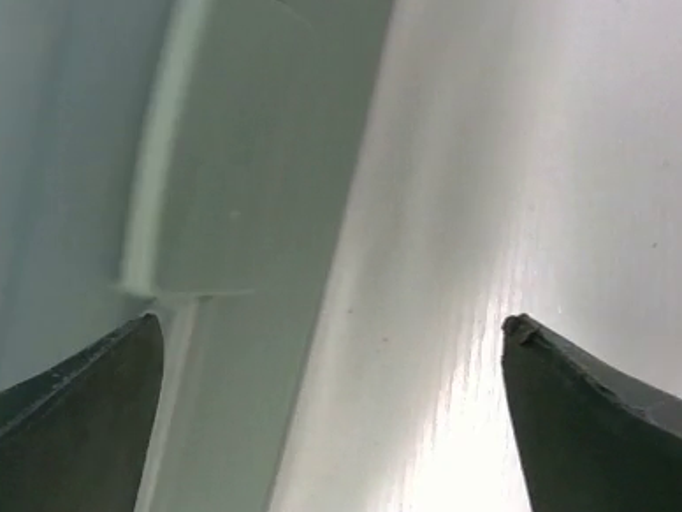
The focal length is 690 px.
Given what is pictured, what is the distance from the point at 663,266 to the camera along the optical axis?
0.238 m

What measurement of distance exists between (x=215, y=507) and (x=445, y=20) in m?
0.216

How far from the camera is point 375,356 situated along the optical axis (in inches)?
11.49

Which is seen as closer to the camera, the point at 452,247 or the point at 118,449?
the point at 118,449

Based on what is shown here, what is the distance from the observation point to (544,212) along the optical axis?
25.8cm

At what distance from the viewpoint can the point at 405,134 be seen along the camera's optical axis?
286mm

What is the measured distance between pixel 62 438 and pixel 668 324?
0.208 metres

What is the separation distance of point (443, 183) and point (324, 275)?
0.215 ft

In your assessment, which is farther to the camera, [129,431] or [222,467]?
[222,467]

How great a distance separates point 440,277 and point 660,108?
0.333 feet

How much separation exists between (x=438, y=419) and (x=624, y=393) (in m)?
0.183

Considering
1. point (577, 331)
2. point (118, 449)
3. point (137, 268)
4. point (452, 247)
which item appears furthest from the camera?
point (452, 247)

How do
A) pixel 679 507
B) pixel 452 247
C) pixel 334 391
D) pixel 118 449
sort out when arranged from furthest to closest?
pixel 334 391
pixel 452 247
pixel 118 449
pixel 679 507

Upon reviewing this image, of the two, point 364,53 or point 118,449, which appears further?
point 364,53

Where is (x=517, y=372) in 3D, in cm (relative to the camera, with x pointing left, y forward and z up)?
(-3.6, 13.9, -2.3)

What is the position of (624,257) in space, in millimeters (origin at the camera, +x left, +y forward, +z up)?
(-101, 244, -1)

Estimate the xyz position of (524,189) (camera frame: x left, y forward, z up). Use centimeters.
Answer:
(-7.0, 26.2, 2.5)

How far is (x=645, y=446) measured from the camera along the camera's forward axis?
8.2 cm

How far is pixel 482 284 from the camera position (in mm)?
269

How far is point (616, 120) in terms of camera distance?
24.6 cm

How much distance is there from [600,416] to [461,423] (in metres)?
0.182

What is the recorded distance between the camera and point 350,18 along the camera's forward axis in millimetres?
252

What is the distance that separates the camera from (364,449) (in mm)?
293
